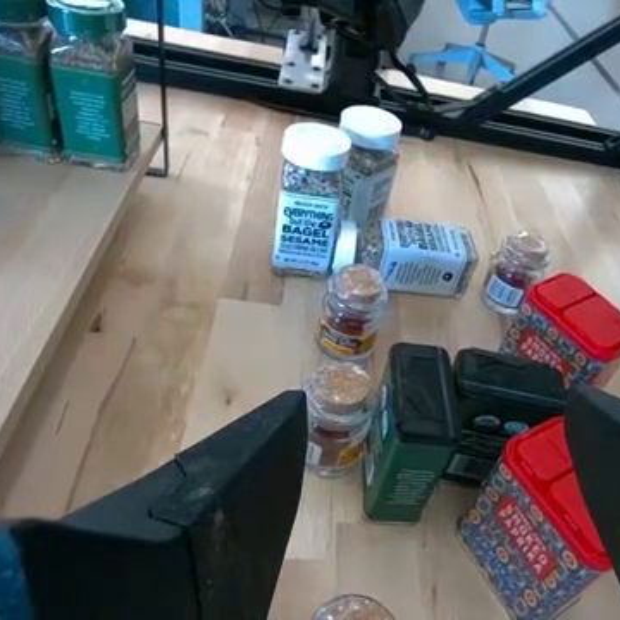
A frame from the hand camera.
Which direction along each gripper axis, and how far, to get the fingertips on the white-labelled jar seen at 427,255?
2.3 cm right, 4.5 cm down and 31.0 cm forward

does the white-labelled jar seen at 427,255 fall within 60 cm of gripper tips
yes

